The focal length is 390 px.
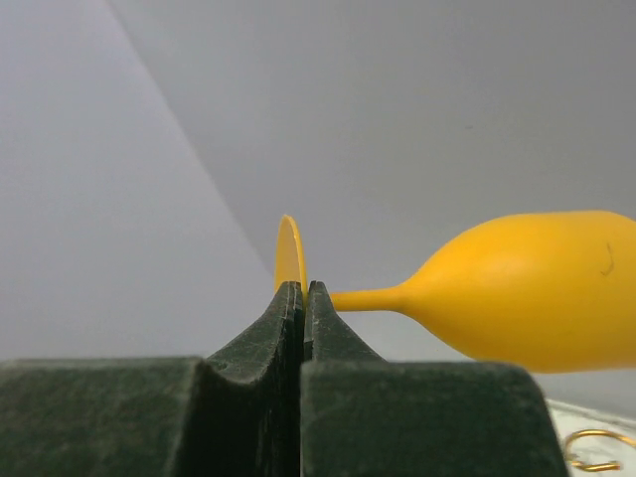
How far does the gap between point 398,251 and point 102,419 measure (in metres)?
0.647

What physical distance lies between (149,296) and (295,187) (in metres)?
0.347

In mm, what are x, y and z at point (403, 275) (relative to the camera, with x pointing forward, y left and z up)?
(686, -146, -60)

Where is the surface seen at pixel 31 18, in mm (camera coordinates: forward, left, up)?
(613, 461, 354)

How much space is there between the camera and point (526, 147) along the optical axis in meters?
0.442

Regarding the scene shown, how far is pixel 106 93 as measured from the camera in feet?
2.269

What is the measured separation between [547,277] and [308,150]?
20.91 inches

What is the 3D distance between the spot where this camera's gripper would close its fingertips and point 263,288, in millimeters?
802

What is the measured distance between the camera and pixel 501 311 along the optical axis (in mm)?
145

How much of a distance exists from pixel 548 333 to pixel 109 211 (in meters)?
0.721

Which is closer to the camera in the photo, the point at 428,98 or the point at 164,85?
the point at 428,98

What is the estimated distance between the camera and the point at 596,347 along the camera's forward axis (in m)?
0.142

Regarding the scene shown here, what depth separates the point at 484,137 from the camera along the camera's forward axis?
462 mm

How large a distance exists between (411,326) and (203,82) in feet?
1.952

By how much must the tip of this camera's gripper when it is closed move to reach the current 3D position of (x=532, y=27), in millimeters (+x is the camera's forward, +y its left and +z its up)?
(223, -210, 227)

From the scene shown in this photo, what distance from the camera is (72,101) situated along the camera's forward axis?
25.63 inches

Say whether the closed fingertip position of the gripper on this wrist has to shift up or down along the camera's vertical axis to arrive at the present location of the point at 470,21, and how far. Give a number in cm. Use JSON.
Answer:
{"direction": "up", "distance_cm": 24.6}

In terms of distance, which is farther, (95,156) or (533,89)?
(95,156)

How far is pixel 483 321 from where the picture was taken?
14.9 cm

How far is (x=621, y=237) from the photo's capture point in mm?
146

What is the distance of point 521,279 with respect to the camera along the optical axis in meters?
0.143

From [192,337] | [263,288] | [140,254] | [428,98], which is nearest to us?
[428,98]

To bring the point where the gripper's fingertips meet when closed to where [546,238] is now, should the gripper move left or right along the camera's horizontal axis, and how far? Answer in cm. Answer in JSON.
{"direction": "right", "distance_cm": 9.2}

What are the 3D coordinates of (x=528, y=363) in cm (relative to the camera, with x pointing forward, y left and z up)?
(15.3, -8.2, -4.8)

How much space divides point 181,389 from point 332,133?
1.916 ft

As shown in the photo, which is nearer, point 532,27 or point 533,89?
point 532,27

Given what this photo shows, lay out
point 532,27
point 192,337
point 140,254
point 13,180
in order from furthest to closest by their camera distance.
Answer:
point 192,337
point 140,254
point 13,180
point 532,27
